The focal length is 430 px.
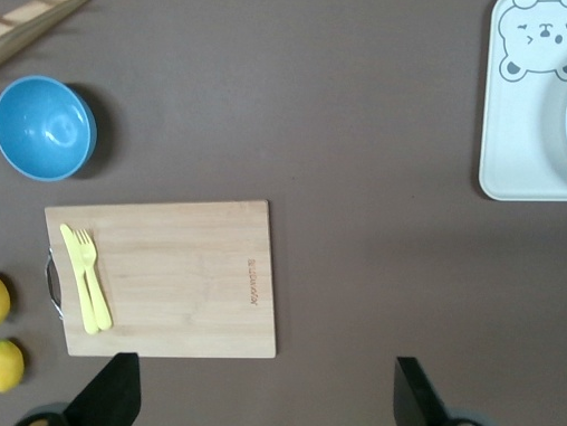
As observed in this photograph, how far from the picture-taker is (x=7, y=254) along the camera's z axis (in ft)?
2.212

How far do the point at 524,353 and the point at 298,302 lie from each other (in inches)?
13.29

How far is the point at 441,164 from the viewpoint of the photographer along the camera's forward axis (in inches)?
22.86

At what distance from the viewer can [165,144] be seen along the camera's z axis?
2.018 feet

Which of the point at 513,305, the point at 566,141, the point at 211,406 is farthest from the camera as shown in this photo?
the point at 211,406

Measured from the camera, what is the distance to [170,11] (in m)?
0.580

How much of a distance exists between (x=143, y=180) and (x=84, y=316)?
229mm

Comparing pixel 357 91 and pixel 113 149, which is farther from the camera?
pixel 113 149

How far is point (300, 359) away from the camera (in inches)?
25.87

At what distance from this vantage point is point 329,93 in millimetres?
578

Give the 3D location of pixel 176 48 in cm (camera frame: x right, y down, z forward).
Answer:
(-14.3, -22.2, 58.8)

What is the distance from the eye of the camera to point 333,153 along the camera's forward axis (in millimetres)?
593

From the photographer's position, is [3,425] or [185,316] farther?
[3,425]

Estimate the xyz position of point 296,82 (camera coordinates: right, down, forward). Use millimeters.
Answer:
(18, -175, 580)

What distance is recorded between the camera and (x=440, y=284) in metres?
0.612

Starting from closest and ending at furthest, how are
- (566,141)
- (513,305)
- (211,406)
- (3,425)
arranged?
(566,141) → (513,305) → (211,406) → (3,425)

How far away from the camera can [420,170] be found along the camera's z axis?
58.5cm

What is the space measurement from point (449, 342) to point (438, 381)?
66 mm

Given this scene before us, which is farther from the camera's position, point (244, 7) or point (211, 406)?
point (211, 406)

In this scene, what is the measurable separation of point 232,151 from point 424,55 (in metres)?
0.285

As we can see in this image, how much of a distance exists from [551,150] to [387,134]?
0.217 meters

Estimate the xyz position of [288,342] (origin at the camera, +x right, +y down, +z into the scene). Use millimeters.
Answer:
(8, 196, 654)

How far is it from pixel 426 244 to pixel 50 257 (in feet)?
1.842
